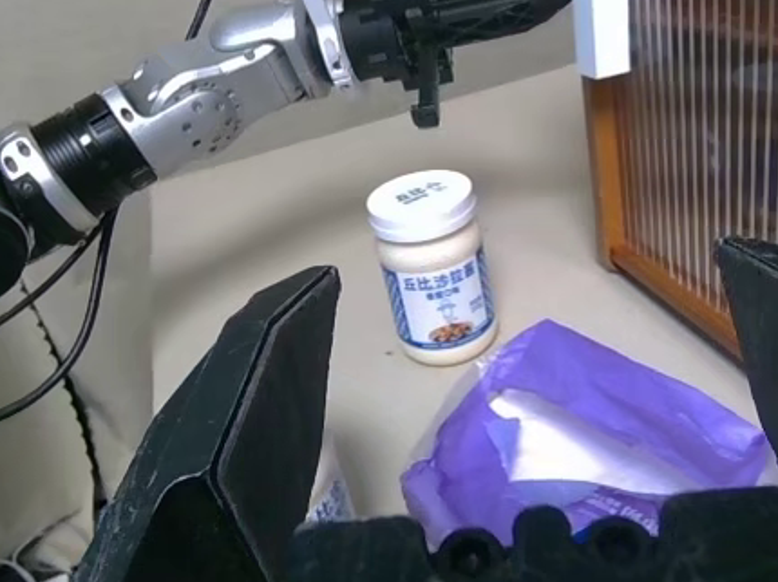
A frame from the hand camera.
**Question:** Guess the length of the jar at [420, 212]. No need to be exact. Write numbers in words.
**Answer:** four inches

**Question:** Across, is the jar at [420, 212] bigger than 4 inches?
**Answer:** nope

**Question:** Let me know the depth of the jar at [420, 212]. No need to be exact. Write numbers in words.
**Answer:** fourteen inches

